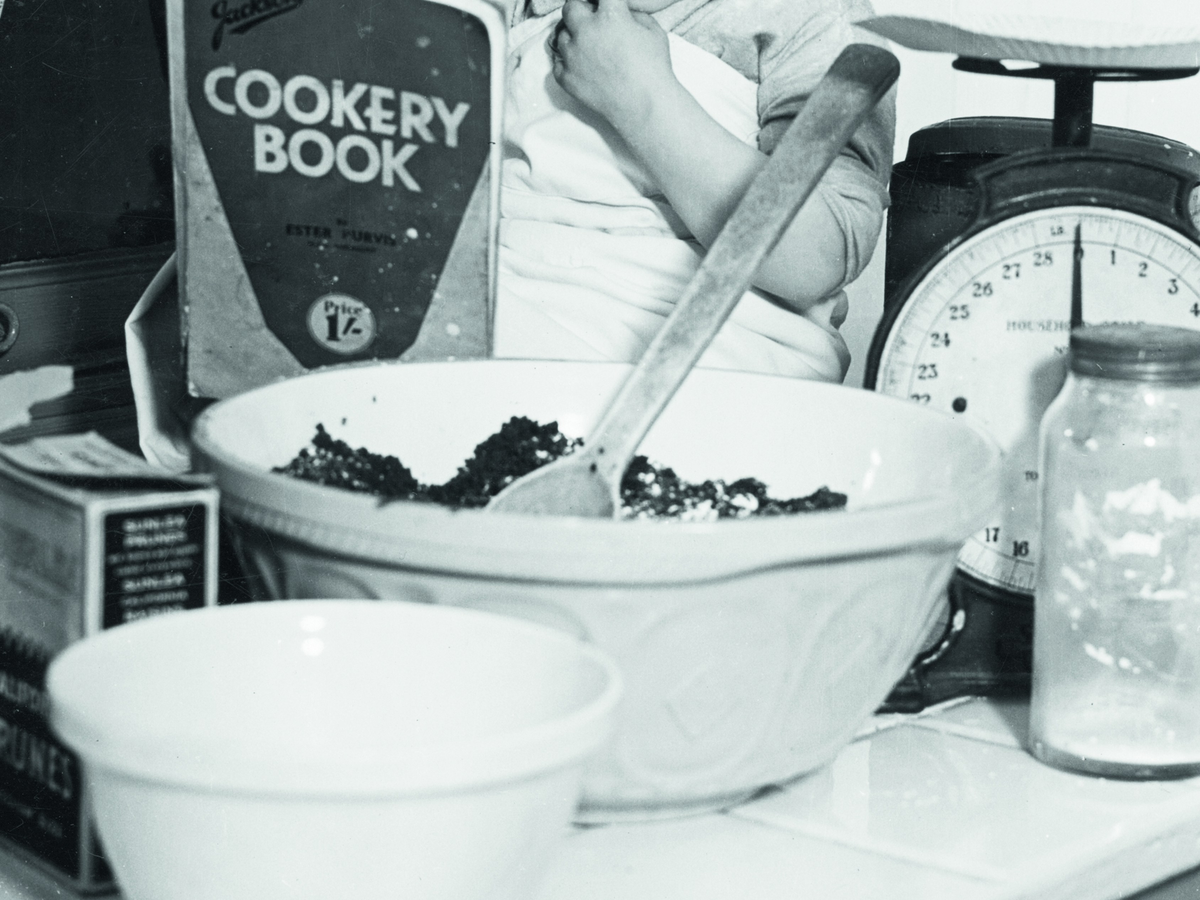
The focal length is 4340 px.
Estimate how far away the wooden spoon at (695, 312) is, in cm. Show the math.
Edge pixels: (899, 66), (546, 514)
True size across the line of sight ≈ 22.7 cm
Apparent size = sqrt((899 - 546)^2 + (514 - 66)^2) = 570 px
Depth = focal length * true size / apparent size = 4340 * 22.7 / 570 = 172.8 cm
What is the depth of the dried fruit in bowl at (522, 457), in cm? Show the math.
Edge pixels: (277, 467), (846, 503)
True size across the line of sight ≈ 22.7 cm
Apparent size = sqrt((846 - 277)^2 + (503 - 467)^2) = 570 px
Depth = focal length * true size / apparent size = 4340 * 22.7 / 570 = 172.8 cm
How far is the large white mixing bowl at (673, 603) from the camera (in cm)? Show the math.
Edge pixels: (191, 441), (998, 487)
True size across the line of sight ≈ 30.2 cm
Apparent size = sqrt((998 - 191)^2 + (487 - 441)^2) = 808 px
Depth = focal length * true size / apparent size = 4340 * 30.2 / 808 = 162.2 cm
